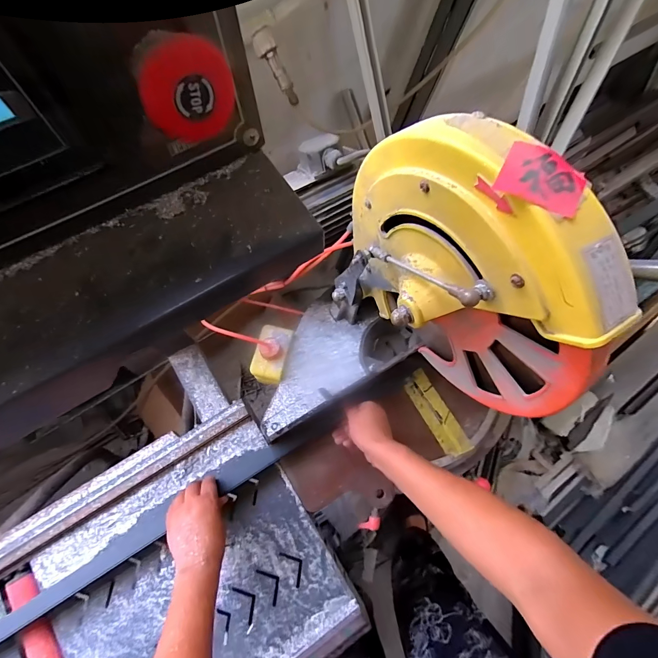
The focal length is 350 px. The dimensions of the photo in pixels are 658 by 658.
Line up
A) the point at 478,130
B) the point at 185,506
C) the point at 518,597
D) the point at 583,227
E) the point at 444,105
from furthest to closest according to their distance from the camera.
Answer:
the point at 444,105, the point at 185,506, the point at 518,597, the point at 478,130, the point at 583,227

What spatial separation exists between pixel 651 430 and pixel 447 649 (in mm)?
1291

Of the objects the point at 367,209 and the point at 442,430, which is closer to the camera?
the point at 367,209

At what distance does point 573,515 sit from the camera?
1247 millimetres

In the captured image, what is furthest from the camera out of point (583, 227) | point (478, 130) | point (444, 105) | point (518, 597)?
point (444, 105)

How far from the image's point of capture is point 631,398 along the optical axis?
1369 mm

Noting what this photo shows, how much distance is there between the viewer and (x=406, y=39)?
0.709m

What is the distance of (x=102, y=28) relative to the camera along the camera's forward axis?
12.9cm

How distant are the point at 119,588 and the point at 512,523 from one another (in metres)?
0.582

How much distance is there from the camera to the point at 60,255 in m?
0.182

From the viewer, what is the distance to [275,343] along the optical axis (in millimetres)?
633

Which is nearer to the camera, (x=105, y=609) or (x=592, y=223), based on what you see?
(x=592, y=223)

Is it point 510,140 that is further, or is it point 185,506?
point 185,506

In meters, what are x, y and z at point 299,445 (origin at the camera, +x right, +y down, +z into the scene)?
(-0.053, 0.204, 0.605)

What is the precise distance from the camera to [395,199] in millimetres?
347

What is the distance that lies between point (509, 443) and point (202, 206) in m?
0.670

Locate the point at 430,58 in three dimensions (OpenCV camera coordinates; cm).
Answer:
(21.0, -56.5, 72.6)

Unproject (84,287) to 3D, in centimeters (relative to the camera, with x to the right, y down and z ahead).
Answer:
(-12.6, -2.1, 17.6)

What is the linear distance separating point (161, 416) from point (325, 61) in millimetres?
1056

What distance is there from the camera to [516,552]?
34.6 cm

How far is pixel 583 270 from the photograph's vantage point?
0.227 m

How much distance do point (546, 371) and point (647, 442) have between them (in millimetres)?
1480

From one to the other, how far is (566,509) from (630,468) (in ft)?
0.862
